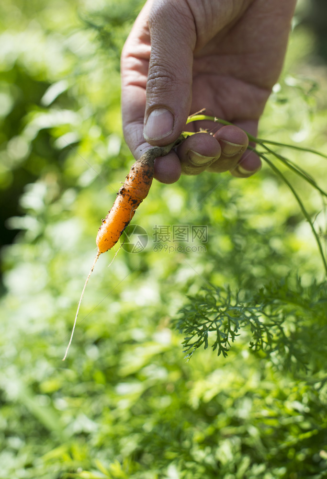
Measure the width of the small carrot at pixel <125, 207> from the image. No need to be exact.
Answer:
It measures about 1 centimetre.
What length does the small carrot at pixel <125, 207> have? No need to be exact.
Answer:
Best guess, 11 centimetres.
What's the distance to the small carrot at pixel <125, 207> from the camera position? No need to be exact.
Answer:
I'd estimate 20 centimetres.
